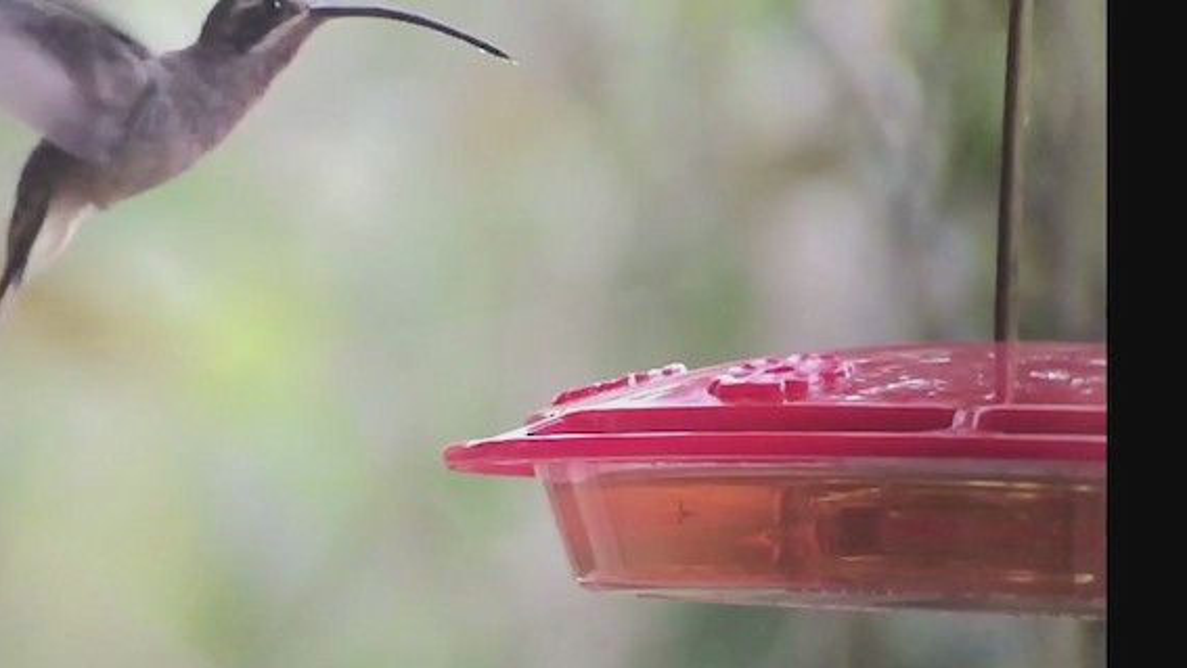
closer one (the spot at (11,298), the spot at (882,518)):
The spot at (882,518)
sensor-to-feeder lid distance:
17.0 inches
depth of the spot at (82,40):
25.4 inches
